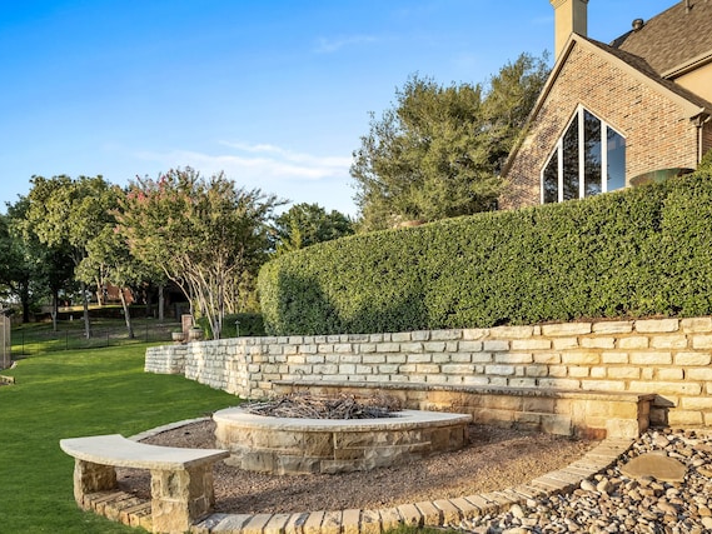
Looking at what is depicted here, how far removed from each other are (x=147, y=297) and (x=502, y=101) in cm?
4211

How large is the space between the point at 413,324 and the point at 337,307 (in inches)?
76.1

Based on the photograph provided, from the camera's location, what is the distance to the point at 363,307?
377 inches

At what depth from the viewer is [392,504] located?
12.9 ft

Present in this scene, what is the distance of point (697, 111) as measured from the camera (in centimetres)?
1056

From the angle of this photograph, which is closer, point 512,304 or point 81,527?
point 81,527

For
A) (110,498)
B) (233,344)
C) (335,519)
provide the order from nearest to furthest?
(335,519) → (110,498) → (233,344)

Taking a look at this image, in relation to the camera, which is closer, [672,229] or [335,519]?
[335,519]

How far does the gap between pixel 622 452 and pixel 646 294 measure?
2.21m

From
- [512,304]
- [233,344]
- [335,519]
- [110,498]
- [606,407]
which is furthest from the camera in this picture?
[233,344]

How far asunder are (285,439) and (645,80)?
11782 millimetres

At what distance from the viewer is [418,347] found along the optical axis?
8460mm

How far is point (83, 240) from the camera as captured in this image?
31.4m

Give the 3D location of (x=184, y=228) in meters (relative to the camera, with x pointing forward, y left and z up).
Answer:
(15.63, 5.24, 1.19)

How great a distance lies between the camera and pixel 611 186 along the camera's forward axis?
12455 millimetres

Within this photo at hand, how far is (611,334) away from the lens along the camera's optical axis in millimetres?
6146

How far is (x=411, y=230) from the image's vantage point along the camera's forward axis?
8946 millimetres

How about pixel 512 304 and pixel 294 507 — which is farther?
pixel 512 304

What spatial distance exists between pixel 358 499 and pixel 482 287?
14.4 feet

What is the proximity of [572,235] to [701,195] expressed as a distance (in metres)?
1.56

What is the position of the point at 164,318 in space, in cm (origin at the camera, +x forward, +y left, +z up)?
(4369, 1634, -438)

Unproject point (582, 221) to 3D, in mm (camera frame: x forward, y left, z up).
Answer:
(6719, -3042, 605)

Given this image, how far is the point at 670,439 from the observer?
5.02 m
